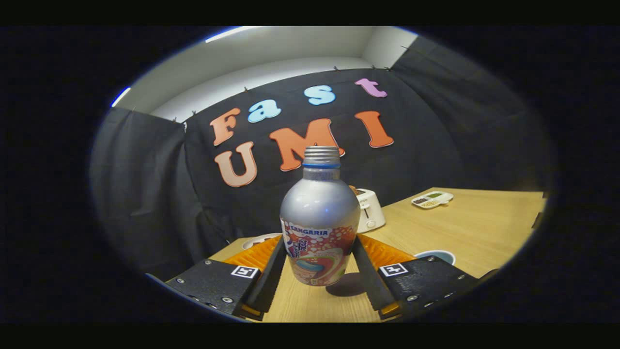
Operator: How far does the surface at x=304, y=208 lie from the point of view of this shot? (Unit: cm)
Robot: 10.2 centimeters
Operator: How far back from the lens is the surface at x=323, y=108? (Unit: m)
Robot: 0.722 meters
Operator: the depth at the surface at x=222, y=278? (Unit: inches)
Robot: 2.3 inches
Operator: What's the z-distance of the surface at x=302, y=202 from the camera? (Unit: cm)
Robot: 10.4 centimeters
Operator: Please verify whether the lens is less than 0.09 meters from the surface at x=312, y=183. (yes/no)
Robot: no
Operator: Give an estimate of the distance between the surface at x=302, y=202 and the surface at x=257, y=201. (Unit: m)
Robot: 0.750 meters
